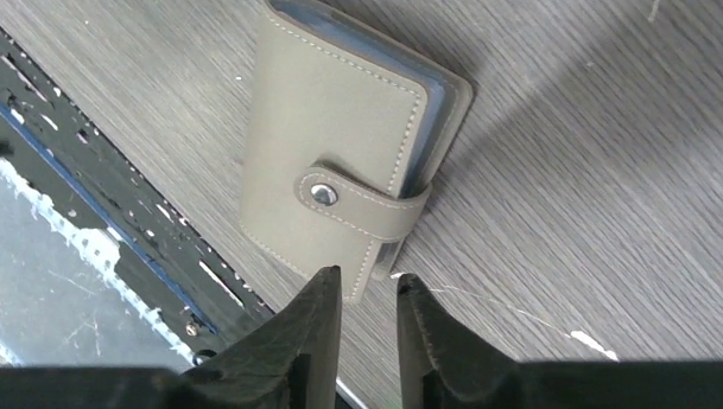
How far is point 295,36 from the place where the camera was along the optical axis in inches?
6.46

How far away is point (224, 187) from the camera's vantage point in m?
0.264

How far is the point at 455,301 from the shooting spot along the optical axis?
0.223 m

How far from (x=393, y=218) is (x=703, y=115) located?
0.324 feet

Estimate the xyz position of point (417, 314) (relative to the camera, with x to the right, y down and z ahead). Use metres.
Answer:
(0.012, 0.023, 0.106)

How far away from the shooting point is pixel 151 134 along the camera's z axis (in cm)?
27.3

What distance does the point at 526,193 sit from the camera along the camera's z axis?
18.1 cm

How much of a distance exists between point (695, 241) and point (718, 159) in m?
0.029

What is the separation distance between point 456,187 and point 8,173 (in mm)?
335

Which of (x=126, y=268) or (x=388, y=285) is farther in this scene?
(x=126, y=268)

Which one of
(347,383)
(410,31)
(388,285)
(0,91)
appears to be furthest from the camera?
(0,91)

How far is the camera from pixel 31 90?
308 millimetres

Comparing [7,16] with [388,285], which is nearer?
[388,285]

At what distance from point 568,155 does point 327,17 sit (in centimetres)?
9.3

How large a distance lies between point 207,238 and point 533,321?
183 mm

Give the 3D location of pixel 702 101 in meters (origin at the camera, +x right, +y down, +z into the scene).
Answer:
(0.095, -0.029, 0.140)

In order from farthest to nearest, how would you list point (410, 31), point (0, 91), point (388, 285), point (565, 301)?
point (0, 91), point (388, 285), point (565, 301), point (410, 31)

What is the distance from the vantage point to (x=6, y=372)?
35mm

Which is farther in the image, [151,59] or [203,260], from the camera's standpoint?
[203,260]

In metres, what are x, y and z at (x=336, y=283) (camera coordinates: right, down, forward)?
(-0.007, 0.022, 0.140)

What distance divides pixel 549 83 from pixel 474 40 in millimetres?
27

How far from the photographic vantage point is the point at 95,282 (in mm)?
391

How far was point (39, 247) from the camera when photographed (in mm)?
411
